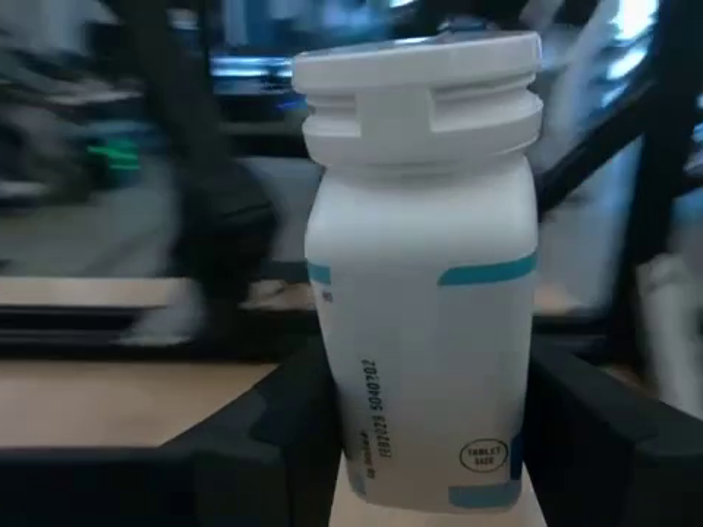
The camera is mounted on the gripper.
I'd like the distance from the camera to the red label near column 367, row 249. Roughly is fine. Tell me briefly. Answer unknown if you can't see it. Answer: unknown
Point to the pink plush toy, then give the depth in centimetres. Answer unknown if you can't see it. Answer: unknown
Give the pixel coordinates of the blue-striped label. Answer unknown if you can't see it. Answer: column 421, row 293
